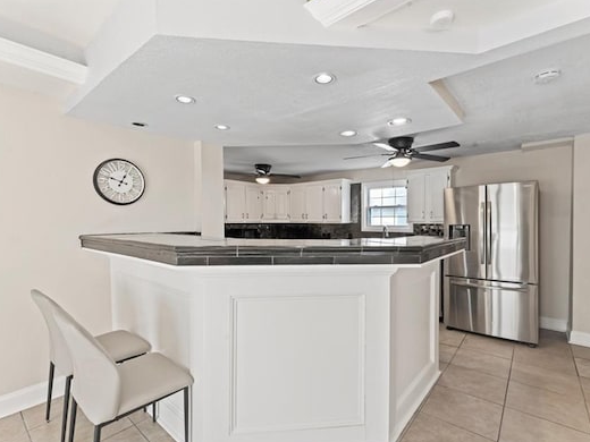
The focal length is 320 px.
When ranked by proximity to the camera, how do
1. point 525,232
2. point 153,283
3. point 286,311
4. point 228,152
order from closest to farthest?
point 286,311 < point 153,283 < point 525,232 < point 228,152

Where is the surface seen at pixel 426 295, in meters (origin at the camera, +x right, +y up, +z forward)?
(0.97, -0.55, 2.40)

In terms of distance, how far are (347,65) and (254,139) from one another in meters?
1.81

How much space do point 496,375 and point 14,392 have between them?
396 cm

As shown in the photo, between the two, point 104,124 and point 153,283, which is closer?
point 153,283

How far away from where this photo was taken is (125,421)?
2.24 meters

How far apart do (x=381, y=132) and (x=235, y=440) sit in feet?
9.22

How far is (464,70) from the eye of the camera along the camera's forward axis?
76.3 inches

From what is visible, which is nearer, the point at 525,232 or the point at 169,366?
the point at 169,366

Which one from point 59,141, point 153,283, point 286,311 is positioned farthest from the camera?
point 59,141

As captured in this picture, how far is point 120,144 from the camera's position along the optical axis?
304 centimetres

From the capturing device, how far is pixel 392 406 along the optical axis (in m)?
1.97

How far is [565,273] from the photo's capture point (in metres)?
4.06

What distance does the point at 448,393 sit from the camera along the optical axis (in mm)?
2574

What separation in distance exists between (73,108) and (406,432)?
11.1 ft

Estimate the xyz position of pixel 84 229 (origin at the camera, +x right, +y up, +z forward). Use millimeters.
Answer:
(-1816, -76, 2793)

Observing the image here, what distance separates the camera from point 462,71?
2.00 m

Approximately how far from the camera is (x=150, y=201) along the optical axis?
128 inches

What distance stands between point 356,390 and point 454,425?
33.7 inches

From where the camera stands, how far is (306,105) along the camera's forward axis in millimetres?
2495

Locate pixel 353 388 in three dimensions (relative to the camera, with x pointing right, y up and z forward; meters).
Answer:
(0.34, -0.99, 1.89)

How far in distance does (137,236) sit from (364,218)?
3931mm
